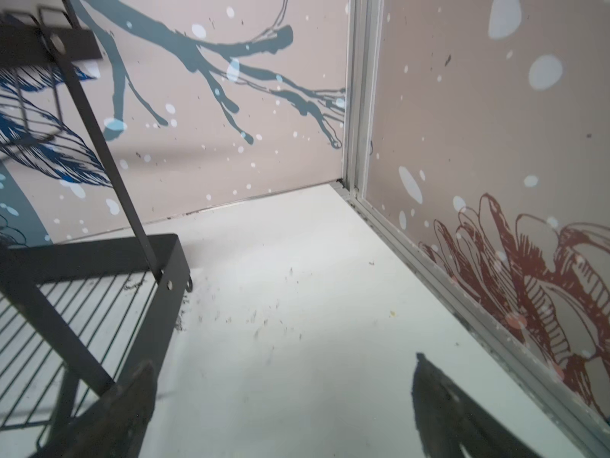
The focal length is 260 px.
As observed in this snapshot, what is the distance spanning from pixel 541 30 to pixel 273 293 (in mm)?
321

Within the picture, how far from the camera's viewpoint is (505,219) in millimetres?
280

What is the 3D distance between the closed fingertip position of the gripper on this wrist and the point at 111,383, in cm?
13.4

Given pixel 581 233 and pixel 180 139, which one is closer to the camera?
pixel 581 233

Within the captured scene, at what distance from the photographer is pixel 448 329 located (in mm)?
262

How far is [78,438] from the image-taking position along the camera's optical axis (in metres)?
0.06

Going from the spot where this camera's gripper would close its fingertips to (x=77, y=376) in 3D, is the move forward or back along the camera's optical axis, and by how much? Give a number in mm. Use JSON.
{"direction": "forward", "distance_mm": 39}

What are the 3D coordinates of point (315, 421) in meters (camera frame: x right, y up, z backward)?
(0.007, -0.139, -0.202)

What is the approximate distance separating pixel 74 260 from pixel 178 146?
22.6cm

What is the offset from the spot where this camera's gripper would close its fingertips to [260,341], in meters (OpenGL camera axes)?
(-0.036, -0.055, -0.158)

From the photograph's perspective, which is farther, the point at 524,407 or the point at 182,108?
the point at 182,108

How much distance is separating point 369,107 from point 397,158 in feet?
0.34

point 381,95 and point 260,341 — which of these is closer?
point 260,341

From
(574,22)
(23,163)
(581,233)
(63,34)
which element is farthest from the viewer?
(23,163)

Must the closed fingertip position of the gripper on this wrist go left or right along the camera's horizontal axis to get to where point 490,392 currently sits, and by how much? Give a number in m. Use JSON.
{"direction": "right", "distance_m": 0.155}

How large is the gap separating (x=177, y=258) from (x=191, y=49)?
0.976ft

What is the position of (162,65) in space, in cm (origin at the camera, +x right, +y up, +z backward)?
(-21.2, 22.8, -36.3)

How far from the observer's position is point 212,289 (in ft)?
1.00

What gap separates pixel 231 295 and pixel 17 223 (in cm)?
40.9

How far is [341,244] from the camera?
0.36 metres

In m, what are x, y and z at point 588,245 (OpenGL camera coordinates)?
(0.224, -0.012, -0.223)

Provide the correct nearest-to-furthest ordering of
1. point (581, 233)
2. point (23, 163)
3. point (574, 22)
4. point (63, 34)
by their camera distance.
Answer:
point (63, 34) → point (574, 22) → point (581, 233) → point (23, 163)

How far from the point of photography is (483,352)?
244mm

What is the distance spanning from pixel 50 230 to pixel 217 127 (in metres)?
0.33

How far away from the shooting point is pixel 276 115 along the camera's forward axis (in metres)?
0.45

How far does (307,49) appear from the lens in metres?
0.41

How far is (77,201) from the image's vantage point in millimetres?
407
